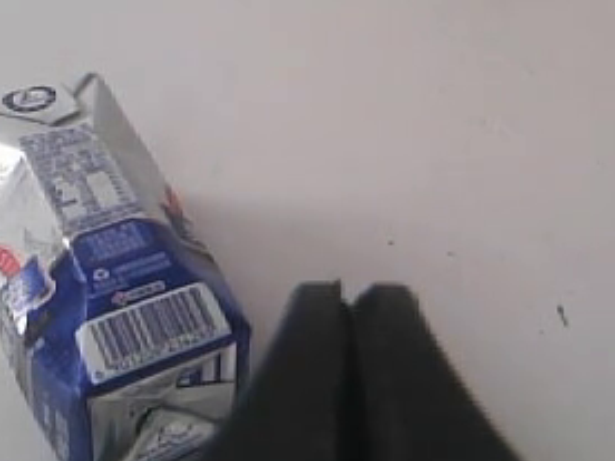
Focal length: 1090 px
Assess if the point at (83, 268) is at a larger distance from the camera than the point at (36, 101). Answer: No.
Out of the point at (397, 150) and the small blue-white carton located at (94, 299), which is closer in? Answer: The small blue-white carton located at (94, 299).
Which would the camera see as farther away: the point at (139, 457) or the point at (306, 417)? Answer: The point at (139, 457).
Distance, the small blue-white carton located at (94, 299) to the point at (139, 457)? I need it in metres. Answer: 0.040 m.
I want to know how far the point at (306, 34) is from the camera. I need it in metres. Answer: 0.418 m.
